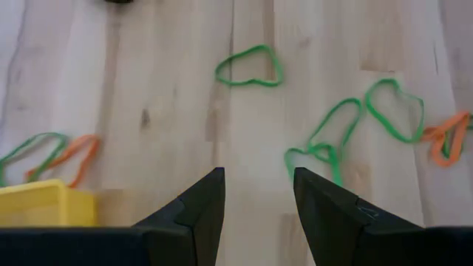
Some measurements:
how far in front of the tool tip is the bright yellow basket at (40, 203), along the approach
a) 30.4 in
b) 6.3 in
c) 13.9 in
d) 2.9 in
d
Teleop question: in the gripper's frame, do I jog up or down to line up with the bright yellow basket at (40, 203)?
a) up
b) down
b
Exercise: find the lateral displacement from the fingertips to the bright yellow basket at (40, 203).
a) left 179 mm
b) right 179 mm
a
